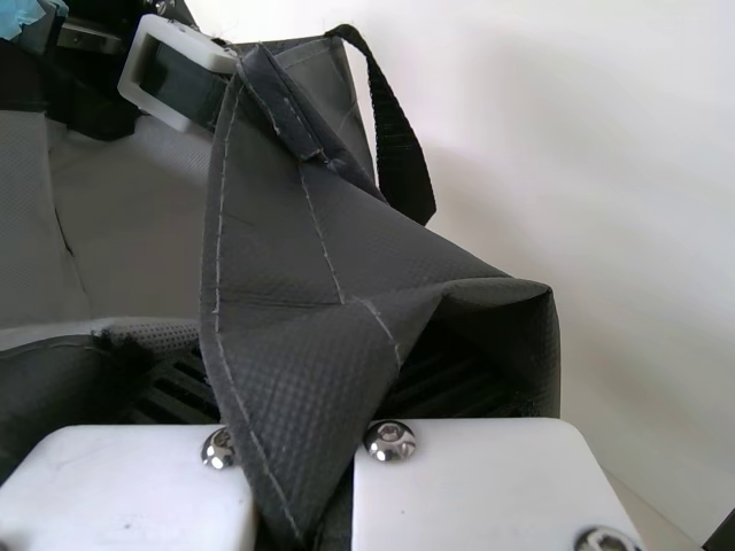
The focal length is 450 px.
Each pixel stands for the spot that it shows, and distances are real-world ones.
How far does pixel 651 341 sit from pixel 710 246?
0.078 metres

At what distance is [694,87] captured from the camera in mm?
193

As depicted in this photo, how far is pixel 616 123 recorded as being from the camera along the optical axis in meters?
0.228

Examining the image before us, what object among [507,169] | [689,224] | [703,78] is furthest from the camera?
[507,169]

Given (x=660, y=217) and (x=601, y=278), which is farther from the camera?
(x=601, y=278)

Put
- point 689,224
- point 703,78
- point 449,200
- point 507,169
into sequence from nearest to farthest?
point 703,78 < point 689,224 < point 507,169 < point 449,200

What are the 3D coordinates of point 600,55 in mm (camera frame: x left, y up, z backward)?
(-114, 108, -220)

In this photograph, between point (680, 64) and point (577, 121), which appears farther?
point (577, 121)

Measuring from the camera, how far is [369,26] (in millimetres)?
372

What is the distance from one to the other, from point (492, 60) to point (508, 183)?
81 millimetres

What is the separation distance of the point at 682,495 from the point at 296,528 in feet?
1.181

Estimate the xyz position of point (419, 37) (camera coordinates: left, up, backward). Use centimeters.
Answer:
(-3.7, 17.3, -32.7)

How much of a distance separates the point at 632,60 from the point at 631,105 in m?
0.021

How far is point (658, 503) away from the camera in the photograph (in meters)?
0.334

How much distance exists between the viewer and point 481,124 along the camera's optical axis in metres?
0.313

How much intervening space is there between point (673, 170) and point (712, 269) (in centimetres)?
5.3

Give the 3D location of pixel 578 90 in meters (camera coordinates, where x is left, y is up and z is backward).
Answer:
(-0.112, 0.098, -0.238)

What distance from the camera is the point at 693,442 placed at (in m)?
0.283

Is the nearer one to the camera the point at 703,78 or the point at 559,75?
the point at 703,78

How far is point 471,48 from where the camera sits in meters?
0.290

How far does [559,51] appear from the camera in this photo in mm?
237

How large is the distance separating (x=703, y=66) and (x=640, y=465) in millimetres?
279

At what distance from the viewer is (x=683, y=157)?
20.9 cm
